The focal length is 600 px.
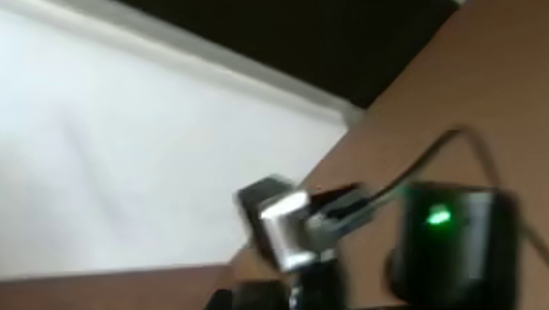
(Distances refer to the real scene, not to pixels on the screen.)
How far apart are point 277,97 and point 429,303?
548 millimetres

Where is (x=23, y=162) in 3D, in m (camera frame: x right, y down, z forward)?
(-0.266, 0.007, 0.635)

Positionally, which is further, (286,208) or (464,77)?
(464,77)

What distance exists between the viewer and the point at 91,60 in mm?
590

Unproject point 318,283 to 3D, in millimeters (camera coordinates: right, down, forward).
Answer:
(22, 64, 310)

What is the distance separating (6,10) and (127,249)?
487mm

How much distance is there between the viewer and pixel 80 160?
0.69m

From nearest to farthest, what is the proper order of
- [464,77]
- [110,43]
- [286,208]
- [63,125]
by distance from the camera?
[286,208] → [110,43] → [63,125] → [464,77]

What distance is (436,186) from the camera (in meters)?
0.34

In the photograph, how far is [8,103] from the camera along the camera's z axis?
1.848 feet

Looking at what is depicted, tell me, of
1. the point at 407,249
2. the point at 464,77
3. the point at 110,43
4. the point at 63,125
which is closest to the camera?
the point at 407,249

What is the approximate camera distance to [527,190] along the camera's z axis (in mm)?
895

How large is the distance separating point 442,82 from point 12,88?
2.195 ft

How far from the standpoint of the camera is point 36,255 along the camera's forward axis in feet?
2.53

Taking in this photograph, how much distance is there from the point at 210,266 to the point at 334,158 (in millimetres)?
309

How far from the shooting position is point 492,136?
92.5 cm

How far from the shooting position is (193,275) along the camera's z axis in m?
1.08

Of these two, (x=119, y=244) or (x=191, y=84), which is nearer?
(x=191, y=84)

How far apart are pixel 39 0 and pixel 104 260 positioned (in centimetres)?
47.7

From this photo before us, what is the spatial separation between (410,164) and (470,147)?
0.10 metres

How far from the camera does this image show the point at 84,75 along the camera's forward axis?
0.60 metres

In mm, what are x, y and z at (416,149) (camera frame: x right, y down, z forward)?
(231, -10, 990)
